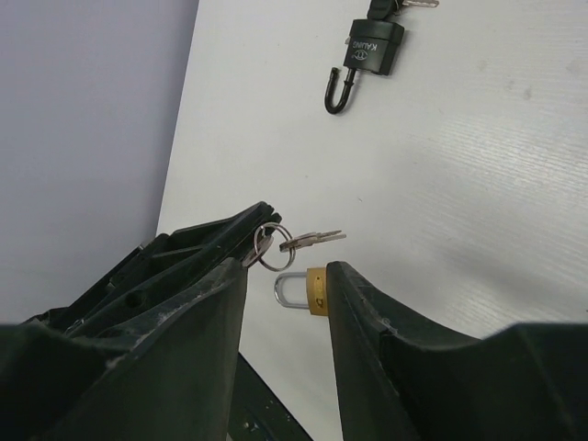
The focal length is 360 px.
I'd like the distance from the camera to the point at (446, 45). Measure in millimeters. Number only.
331
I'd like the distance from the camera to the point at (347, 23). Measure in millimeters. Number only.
418
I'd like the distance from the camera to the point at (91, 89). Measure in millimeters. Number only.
655
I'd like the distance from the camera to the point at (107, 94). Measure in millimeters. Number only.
675
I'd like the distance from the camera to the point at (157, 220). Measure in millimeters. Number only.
840
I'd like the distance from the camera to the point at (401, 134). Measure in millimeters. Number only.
365
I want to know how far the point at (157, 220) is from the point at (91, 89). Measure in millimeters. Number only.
310
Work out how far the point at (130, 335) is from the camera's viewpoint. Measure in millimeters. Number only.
65
